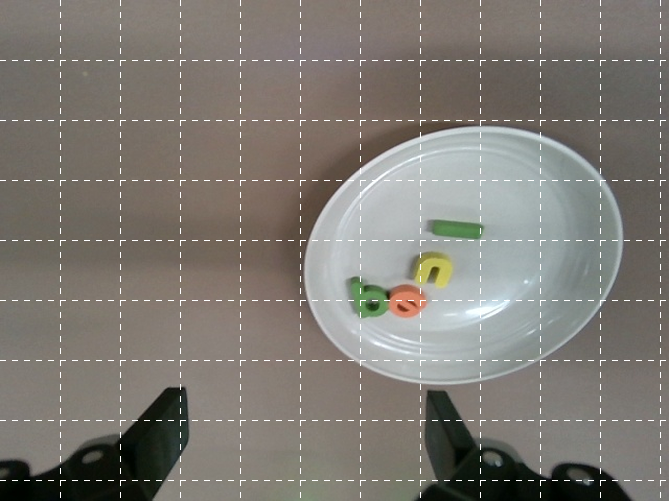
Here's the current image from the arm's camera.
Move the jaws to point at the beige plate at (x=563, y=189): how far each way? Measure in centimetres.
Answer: Correction is 14.6 centimeters right and 8.8 centimeters up.
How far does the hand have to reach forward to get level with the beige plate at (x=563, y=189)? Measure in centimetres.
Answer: 8.4 centimeters in the pointing direction.
